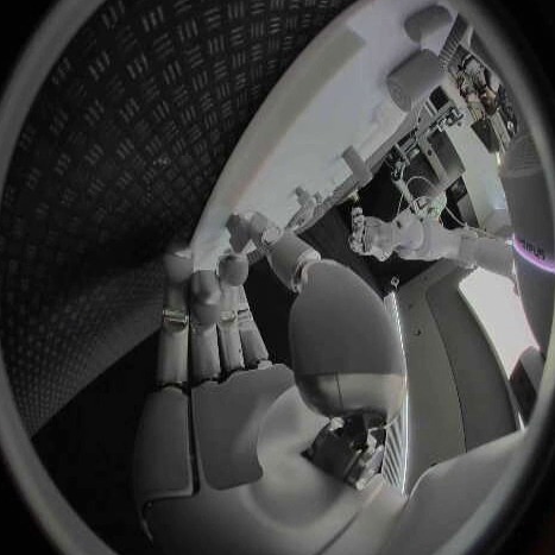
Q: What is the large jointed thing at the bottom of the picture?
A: A grey robot hand
Q: In three-dimensional space, how far apart are the spot at (210, 145) and the point at (336, 108), in inches?
A: 2.9 inches.
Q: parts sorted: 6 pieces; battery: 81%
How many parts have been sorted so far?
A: 6 pieces have been sorted so far.
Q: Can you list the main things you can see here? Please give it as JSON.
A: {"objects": ["robot hand in the foreground", "second robot hand and arm", "pale surface with grey cylindrical objects", "dark textured surface with short light dashes", "cables", "bright light strip"]}
Q: Under 8.5 inches from the camera, the spot at (332, 134)? Write 1 for yes and 0 for no.
A: 1
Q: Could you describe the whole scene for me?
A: A wrist camera with a round, fisheye view looks along a grey robot hand whose fingers reach toward the edge of a pale surface. Several grey cylindrical objects sit along that surface, and a dark patterned area fills the upper left. On the right are another robot hand and arm, part of a dark body with a glowing purple line, and some equipment and cables in the background.
Q: How far is the point at (336, 108) from where the picture was taken, in inches?
A: 2.8 inches.
